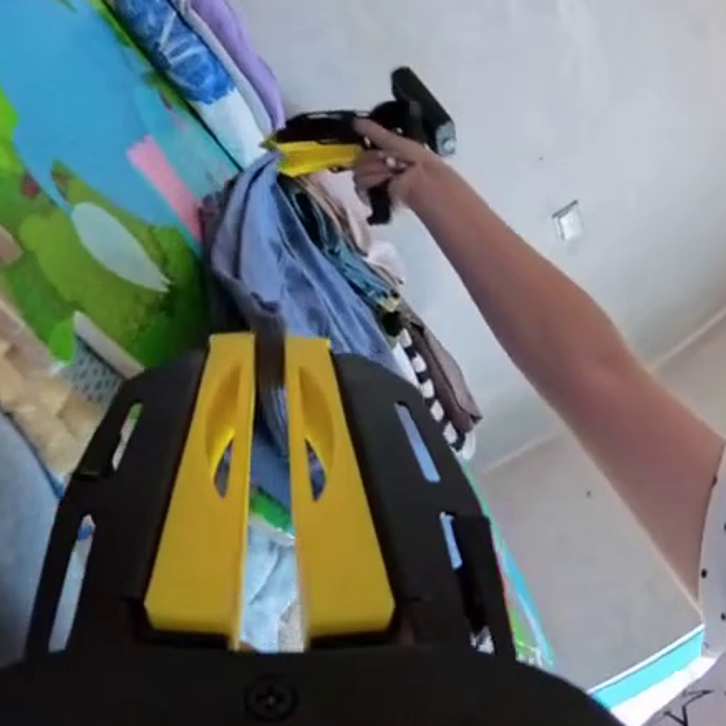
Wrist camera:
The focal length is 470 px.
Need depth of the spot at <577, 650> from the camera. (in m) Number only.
1.474
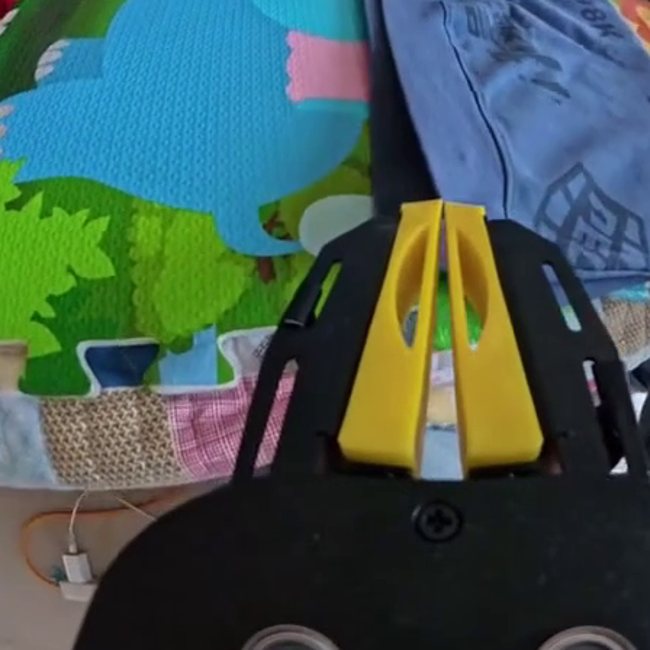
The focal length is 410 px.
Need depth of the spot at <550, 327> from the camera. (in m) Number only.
0.076
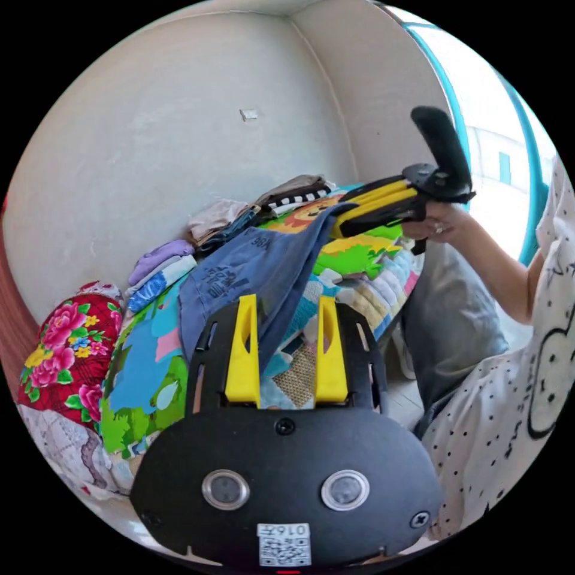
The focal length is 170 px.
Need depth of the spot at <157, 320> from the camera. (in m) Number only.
0.447
